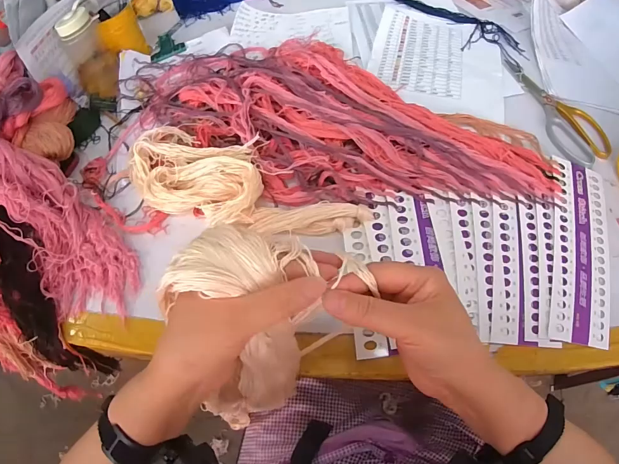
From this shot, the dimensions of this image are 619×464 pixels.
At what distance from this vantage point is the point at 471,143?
0.428 meters

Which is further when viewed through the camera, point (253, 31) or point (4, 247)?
point (253, 31)

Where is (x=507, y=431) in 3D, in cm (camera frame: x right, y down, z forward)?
(14.1, 14.5, 22.8)

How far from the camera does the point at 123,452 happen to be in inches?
9.37

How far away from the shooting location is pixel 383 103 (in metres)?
0.481

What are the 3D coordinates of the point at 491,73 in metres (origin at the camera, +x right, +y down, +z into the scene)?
(0.273, -0.238, 0.507)

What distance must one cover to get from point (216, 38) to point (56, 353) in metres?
0.557

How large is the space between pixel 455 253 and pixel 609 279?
0.645 ft

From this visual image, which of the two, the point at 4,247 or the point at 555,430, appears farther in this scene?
the point at 4,247

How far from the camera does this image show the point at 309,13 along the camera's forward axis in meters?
0.628

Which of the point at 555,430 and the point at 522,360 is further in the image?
the point at 522,360

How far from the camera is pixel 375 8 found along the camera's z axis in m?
0.627

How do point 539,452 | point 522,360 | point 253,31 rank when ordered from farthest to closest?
1. point 253,31
2. point 522,360
3. point 539,452

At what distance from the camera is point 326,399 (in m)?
0.502

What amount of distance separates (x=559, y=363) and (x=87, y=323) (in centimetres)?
52.7

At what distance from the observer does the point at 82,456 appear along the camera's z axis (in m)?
0.240

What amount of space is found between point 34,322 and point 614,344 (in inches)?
26.28

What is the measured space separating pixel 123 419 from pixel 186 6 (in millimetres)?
765

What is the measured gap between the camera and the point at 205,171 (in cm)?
44.1

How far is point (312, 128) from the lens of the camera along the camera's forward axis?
461 millimetres

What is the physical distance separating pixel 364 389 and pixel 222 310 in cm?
37.7

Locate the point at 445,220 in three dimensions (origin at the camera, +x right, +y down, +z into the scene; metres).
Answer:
(0.148, -0.012, 0.410)

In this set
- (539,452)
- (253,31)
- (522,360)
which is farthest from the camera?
(253,31)
